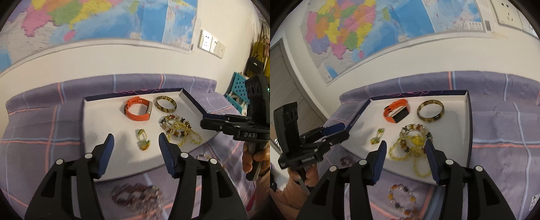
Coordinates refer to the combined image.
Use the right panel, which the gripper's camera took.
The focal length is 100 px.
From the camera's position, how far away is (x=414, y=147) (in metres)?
0.170

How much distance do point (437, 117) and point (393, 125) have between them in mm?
100

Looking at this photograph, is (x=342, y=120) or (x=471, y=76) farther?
(x=342, y=120)

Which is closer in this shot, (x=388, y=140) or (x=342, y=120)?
(x=388, y=140)

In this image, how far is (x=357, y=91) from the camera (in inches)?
17.77

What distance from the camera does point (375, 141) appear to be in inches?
8.61

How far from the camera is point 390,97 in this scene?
0.963 feet

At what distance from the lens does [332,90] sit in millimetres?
613

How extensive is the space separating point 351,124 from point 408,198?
0.247m

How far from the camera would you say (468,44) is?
0.172 meters

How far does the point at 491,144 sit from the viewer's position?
0.123 meters

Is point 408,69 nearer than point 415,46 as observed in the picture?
No

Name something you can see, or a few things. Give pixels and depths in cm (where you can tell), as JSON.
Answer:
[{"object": "amber bracelet", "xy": [403, 200]}, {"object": "purple checked bedspread", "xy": [498, 118]}, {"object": "map", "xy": [371, 30], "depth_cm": 22.8}]

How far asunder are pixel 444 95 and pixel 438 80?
0.067 metres

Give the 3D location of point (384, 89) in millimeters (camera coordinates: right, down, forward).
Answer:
(-76, -101, 367)

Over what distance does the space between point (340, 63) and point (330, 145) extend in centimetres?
43.5

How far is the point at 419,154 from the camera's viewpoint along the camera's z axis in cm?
16.1

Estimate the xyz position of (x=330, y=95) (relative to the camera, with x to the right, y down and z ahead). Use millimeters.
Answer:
(-626, -186, 684)
